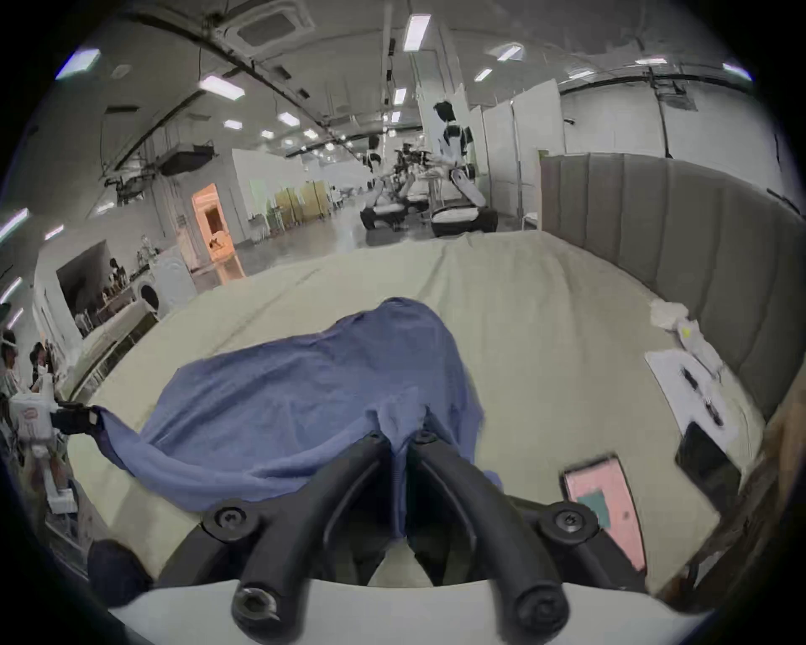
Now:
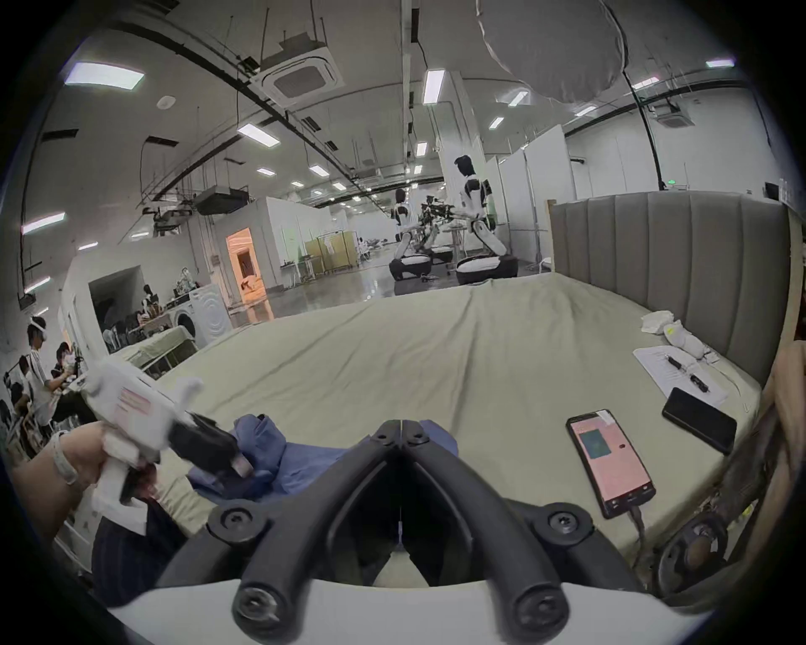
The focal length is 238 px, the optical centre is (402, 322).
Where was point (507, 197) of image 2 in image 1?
[490, 149]
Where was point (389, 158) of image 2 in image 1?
[365, 105]
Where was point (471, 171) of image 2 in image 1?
[451, 117]
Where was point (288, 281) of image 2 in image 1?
[257, 234]
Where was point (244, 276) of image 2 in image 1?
[213, 232]
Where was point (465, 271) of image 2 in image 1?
[441, 221]
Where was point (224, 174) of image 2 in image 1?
[187, 131]
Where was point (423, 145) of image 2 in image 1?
[402, 92]
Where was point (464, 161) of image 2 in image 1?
[444, 107]
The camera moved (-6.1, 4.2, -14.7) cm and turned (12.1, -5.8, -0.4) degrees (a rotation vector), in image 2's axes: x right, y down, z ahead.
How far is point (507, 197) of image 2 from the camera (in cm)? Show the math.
Same point in image 1: (490, 149)
Lens distortion: too large to triangulate
Depth ~ 348.3 cm
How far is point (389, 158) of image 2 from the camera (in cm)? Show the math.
Same point in image 1: (365, 105)
Lens distortion: too large to triangulate
Depth ~ 752.1 cm
